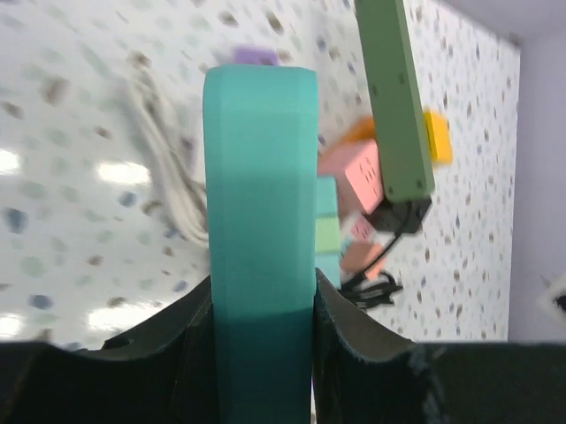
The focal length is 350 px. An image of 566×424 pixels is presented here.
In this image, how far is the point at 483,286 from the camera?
0.678 metres

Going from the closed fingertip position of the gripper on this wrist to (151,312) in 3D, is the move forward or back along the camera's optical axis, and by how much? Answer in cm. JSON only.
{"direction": "forward", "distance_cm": 19.7}

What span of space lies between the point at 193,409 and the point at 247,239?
4.3cm

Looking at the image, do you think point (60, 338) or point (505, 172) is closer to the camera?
point (60, 338)

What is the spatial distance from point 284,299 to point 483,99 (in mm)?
727

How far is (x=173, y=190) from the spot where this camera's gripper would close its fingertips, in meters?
0.203

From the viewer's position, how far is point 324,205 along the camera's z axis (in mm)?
358

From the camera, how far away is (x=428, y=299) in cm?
58.4

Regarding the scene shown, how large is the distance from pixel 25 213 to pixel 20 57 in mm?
130

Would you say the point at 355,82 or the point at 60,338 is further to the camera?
the point at 355,82

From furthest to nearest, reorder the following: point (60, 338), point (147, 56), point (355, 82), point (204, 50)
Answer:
point (355, 82) > point (204, 50) > point (147, 56) > point (60, 338)

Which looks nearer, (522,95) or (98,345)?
(98,345)

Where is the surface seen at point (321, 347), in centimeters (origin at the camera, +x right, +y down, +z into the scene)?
(0.9, 3.7, 9.4)

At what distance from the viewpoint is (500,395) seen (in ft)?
0.101

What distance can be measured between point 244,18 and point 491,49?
1.788ft

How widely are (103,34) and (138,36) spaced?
31mm

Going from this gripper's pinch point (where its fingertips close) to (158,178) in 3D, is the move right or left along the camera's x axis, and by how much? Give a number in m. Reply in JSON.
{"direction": "left", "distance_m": 0.123}

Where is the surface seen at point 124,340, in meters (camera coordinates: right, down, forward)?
(-0.035, 0.027, 0.073)

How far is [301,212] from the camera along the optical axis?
0.303 ft

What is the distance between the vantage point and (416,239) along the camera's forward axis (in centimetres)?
56.5

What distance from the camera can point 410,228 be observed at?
1.377 ft

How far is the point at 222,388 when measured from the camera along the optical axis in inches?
4.11

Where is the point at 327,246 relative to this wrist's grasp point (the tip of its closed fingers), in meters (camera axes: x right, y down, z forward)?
(0.050, 0.010, 0.222)

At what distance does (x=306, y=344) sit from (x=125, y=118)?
308mm

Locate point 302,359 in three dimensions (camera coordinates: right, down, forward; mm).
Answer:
(4, 43, 102)

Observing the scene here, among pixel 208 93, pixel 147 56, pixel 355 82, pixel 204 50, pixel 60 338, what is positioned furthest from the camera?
pixel 355 82

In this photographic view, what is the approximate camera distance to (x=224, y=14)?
38.0cm
